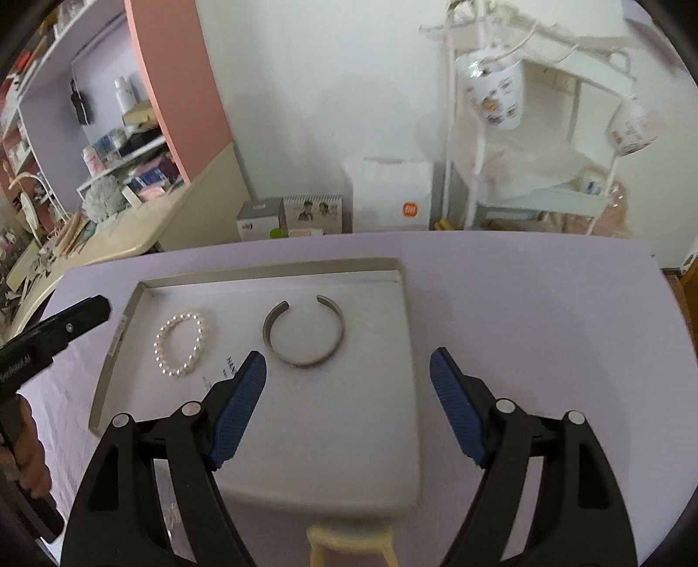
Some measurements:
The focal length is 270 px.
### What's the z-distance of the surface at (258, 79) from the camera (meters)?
Approx. 0.499 m

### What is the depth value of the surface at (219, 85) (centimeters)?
Approx. 49.6 cm

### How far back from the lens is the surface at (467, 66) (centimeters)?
Approx. 24.3 cm

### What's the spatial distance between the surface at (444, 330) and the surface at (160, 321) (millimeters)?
Approx. 275 mm

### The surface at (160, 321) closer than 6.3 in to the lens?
No

